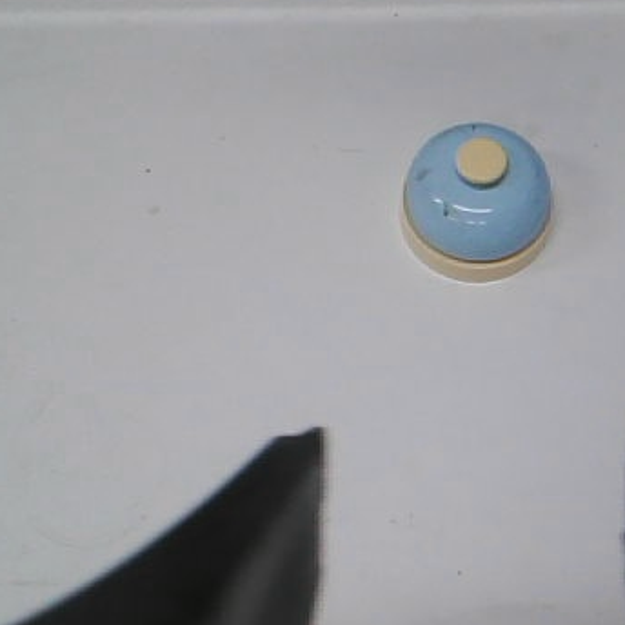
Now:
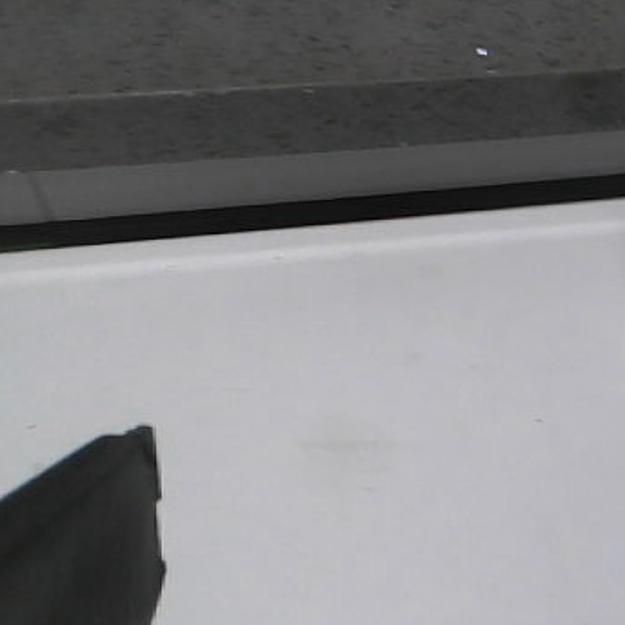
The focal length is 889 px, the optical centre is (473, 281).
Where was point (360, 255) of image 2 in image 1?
[483, 18]
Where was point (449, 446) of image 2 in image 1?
[570, 224]
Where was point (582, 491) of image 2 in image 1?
out of view
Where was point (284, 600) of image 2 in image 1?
[403, 356]
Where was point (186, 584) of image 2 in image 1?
[309, 332]
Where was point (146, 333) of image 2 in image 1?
[263, 84]
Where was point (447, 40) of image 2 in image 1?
out of view
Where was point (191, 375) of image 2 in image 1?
[310, 131]
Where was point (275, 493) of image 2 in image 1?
[394, 255]
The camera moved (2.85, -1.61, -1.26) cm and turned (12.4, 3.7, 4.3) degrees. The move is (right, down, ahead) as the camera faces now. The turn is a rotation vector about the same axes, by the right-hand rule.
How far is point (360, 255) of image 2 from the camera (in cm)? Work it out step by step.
Same point in image 1: (483, 18)
Lens distortion: small
Without the rotation = (483, 18) rotated by (-12.4, -3.7, -4.3) degrees = (414, 219)
Disparity in x = 414 - 360 = 54 px
Pixels from centre = 414 - 473 = -59 px
Depth = (focal length * move right - pixels from centre * move ahead) / disparity = (889 * 2.85 - (-59) * (-1.26)) / 54 = (2533.65 - 74.34) / 54 = 2459.31 / 54 = 45.5 cm
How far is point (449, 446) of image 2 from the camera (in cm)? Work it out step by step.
Same point in image 1: (570, 224)
Lens distortion: small
Without the rotation = (570, 224) rotated by (-12.4, -3.7, -4.3) degrees = (515, 412)
Disparity in x = 515 - 449 = 66 px
Pixels from centre = 515 - 473 = 42 px
Depth = (focal length * move right - pixels from centre * move ahead) / disparity = (889 * 2.85 - 42 * (-1.26)) / 66 = (2533.65 - (-52.92)) / 66 = 2586.57 / 66 = 39.2 cm
